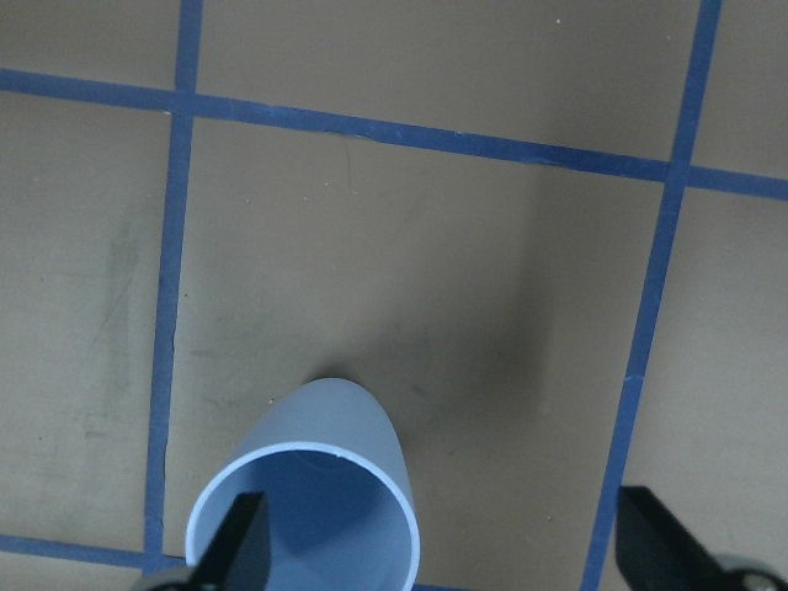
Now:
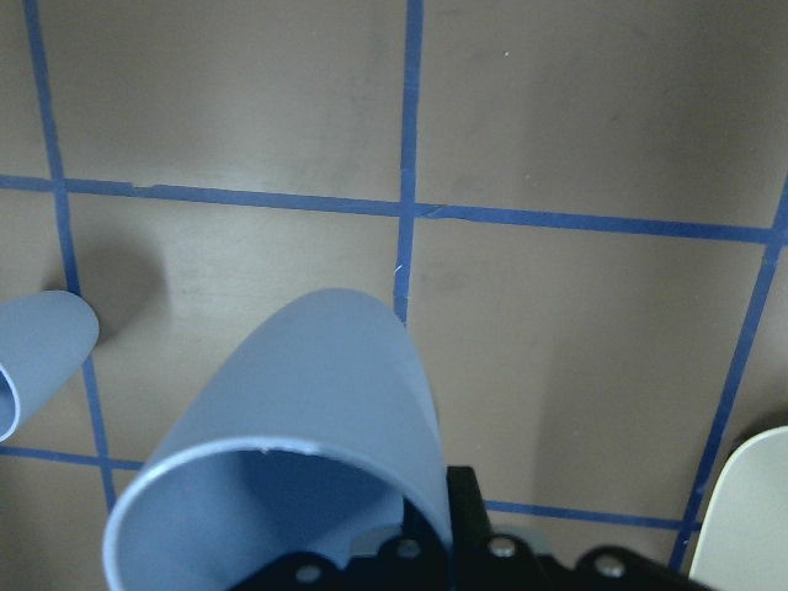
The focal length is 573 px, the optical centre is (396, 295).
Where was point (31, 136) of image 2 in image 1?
out of view
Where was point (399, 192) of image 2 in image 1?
[140, 541]
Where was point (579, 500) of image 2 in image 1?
out of view
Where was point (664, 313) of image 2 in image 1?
out of view
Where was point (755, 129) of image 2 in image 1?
[550, 499]
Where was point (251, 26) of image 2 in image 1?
out of view
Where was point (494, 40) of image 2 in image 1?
[252, 386]
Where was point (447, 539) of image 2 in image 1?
on the gripper
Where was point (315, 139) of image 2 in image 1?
[36, 476]
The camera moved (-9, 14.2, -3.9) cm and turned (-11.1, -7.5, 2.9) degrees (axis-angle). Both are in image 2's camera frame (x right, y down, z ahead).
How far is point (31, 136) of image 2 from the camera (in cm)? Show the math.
In image 1: out of view, so can't triangulate
Depth ≈ 38.8 cm
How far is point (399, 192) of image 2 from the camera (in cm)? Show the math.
In image 1: (140, 541)
Lens distortion: small
Without the rotation = (140, 541) rotated by (11.1, 7.5, -2.9) degrees = (246, 420)
Disparity in y = 420 - 192 = 228 px
Pixels from centre = 420 - 295 = 125 px
Depth = (focal length · move down - pixels from centre · move ahead) / disparity = (573 · 14.2 - 125 · (-3.9)) / 228 = (8136.6 - (-487.5)) / 228 = 8624.1 / 228 = 37.8 cm
